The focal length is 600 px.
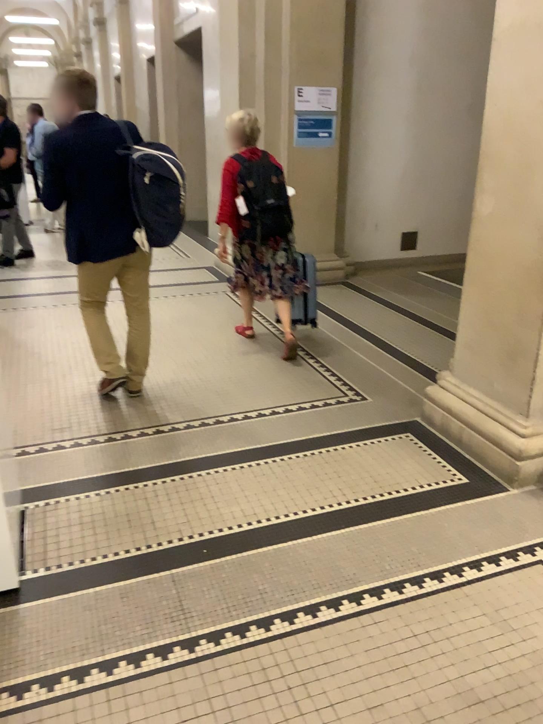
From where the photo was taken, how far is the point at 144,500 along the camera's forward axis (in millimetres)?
2539

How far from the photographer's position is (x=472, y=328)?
9.40 ft

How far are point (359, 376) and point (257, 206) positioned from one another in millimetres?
1250

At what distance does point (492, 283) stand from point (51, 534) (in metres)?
2.13

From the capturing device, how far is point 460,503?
254 centimetres

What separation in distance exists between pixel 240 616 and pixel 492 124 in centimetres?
221

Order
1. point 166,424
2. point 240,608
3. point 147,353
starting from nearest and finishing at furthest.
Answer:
point 240,608
point 166,424
point 147,353

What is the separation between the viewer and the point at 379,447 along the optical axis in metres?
2.99

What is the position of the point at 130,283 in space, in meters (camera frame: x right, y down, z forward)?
(-0.80, -0.43, 3.38)

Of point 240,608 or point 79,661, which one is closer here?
point 79,661

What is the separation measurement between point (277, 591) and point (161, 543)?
50cm

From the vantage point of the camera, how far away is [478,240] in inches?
109

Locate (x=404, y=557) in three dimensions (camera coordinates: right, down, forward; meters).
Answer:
(0.48, 0.73, 2.22)

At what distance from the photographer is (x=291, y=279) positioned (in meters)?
4.08

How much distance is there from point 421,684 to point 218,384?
7.35ft

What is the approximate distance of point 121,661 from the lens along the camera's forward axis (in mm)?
1767

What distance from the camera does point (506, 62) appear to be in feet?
8.21

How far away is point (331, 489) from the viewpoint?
2.63 metres

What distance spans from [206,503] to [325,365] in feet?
5.57

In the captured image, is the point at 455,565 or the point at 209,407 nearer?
the point at 455,565

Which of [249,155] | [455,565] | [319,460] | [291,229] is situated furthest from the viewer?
[291,229]

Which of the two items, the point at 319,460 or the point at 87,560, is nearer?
the point at 87,560

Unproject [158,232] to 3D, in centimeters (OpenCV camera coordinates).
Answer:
(-58, -65, 308)
